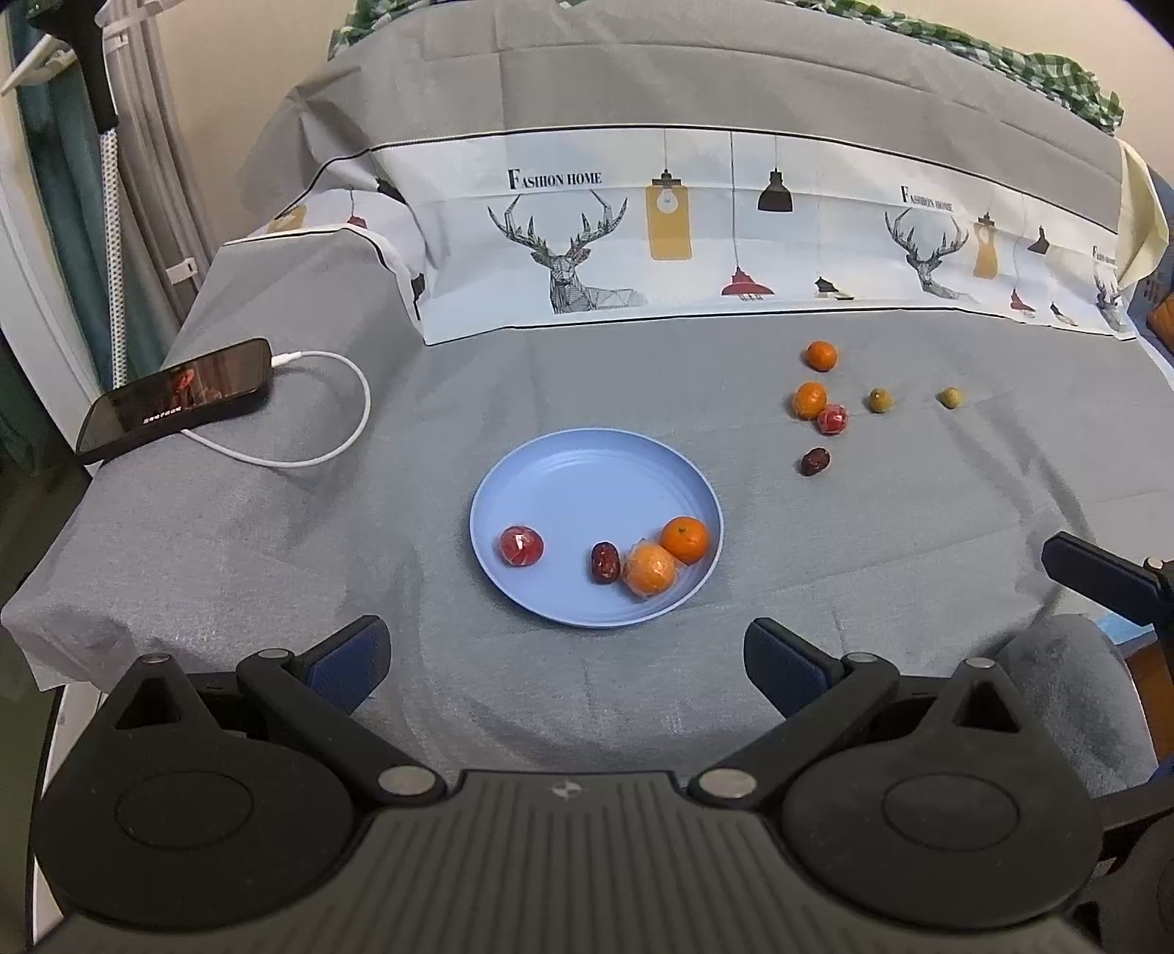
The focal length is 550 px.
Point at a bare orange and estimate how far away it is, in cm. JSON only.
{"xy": [684, 540], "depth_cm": 40.3}
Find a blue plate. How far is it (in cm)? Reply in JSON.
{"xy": [596, 470], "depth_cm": 48.1}
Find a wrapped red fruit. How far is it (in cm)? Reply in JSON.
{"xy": [522, 545], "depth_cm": 40.4}
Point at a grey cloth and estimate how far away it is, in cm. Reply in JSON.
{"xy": [221, 544], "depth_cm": 26.0}
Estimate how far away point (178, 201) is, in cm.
69.2
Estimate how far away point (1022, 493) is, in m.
0.445
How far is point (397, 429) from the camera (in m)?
0.499
